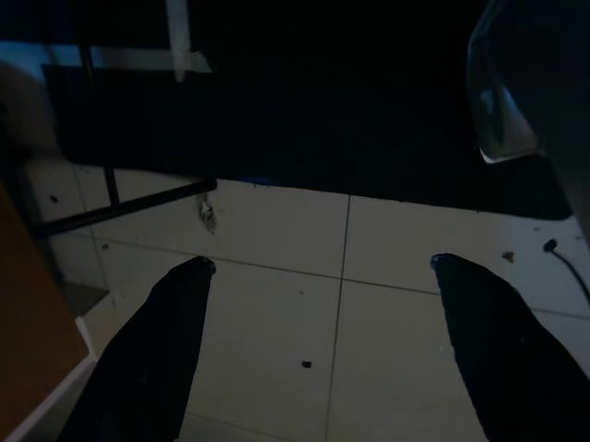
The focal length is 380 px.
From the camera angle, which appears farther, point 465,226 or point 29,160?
point 29,160

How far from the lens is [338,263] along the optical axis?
726mm

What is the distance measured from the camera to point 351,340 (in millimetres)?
804

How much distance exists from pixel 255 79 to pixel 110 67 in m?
0.266

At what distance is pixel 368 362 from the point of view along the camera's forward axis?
818mm

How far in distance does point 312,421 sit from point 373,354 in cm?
30.5

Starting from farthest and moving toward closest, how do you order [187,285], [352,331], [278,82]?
[352,331]
[278,82]
[187,285]

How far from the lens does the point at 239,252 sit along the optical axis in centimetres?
77.9

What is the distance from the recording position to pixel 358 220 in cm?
66.6

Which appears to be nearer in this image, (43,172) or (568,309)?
(568,309)

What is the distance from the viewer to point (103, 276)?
0.925m

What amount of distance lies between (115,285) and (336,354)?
0.565 meters

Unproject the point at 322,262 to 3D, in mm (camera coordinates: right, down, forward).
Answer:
(45, 84, 737)

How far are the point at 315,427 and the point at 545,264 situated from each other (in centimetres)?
70.0

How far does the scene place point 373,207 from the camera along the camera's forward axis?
0.642 meters

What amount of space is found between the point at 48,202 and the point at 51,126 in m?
0.197

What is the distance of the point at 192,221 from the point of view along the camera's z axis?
774 mm

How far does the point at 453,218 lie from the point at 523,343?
0.569m

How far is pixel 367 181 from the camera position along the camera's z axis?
61.8cm

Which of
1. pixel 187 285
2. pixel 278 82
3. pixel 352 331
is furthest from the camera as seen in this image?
pixel 352 331

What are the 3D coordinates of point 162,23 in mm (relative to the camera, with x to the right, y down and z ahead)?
(-211, -304, 574)

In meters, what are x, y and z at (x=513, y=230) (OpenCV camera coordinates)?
(0.335, 0.016, 0.582)
